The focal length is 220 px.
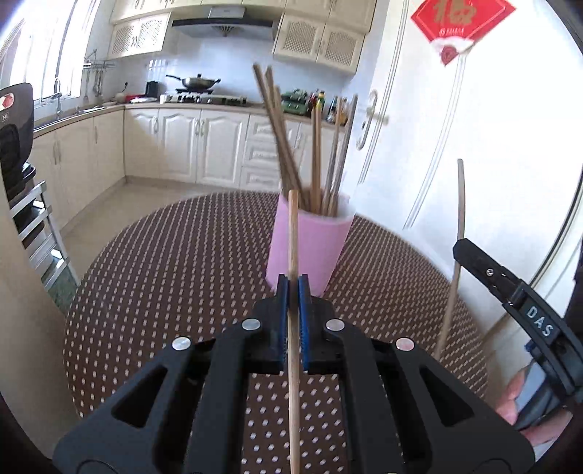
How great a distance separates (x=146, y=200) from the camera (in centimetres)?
154.6

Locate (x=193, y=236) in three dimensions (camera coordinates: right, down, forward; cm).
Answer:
(-14.9, 1.5, 31.3)

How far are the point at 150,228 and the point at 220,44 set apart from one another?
222.1cm

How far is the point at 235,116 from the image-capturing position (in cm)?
156.5

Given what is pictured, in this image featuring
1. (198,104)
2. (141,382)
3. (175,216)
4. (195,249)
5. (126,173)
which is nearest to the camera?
(141,382)

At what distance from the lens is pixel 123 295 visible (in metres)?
0.19

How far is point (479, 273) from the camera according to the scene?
0.11 m

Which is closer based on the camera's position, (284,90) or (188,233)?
(188,233)

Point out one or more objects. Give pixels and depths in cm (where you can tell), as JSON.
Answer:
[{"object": "rack", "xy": [38, 222]}, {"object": "wooden chopstick", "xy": [292, 237], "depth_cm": 14.7}, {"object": "pink cup", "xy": [310, 248], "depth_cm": 23.4}, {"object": "white door", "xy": [474, 146], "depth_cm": 35.8}]

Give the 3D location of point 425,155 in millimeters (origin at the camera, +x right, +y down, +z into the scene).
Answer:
(348, -188, 507)

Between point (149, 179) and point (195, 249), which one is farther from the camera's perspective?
point (149, 179)

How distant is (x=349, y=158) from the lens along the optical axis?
90.9 centimetres

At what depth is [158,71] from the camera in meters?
1.61

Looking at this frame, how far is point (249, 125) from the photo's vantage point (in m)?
1.62

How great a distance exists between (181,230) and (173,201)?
1548 millimetres

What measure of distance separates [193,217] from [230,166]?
5.129ft

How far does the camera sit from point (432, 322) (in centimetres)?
25.8

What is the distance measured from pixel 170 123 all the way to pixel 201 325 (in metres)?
1.87
